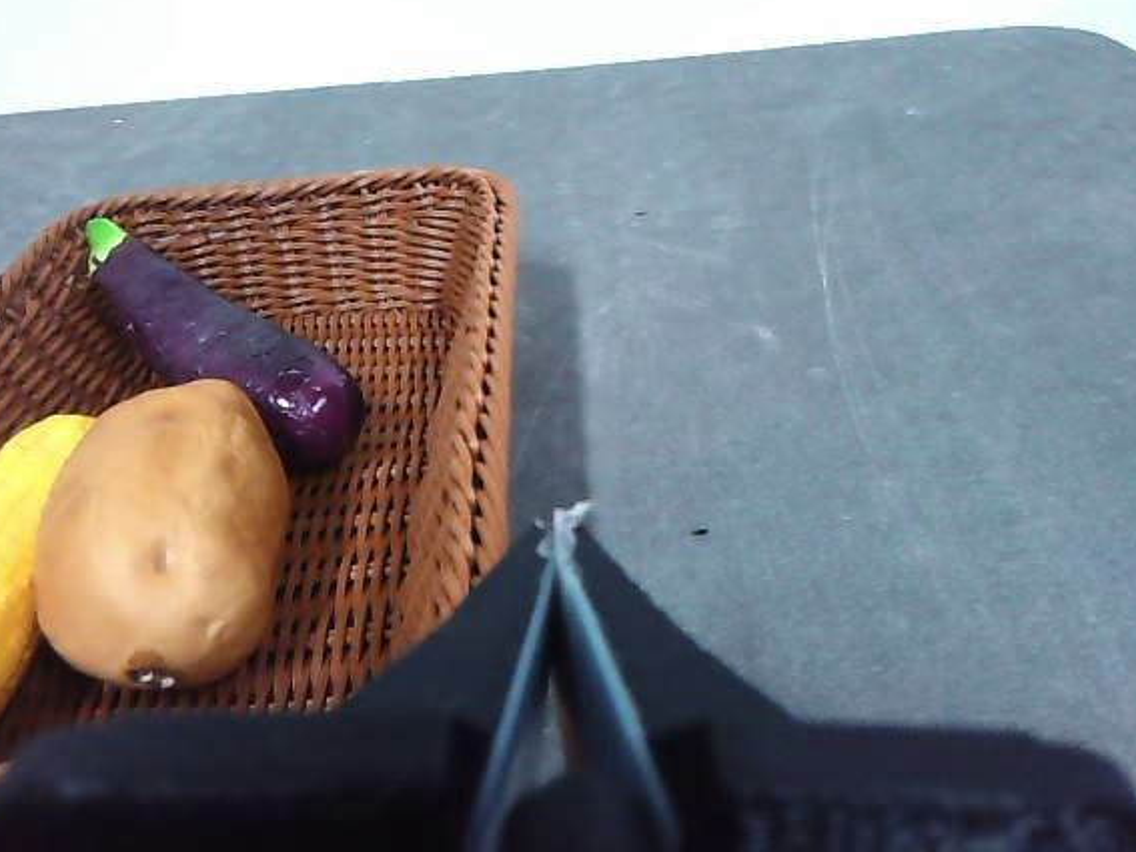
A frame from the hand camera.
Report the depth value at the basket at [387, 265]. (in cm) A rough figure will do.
Around 40 cm

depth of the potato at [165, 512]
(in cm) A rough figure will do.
Around 22 cm

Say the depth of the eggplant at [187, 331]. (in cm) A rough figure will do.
Around 32 cm

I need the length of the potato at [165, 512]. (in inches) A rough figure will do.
Around 3 in

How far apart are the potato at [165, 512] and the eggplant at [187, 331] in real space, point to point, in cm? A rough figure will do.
Around 11 cm

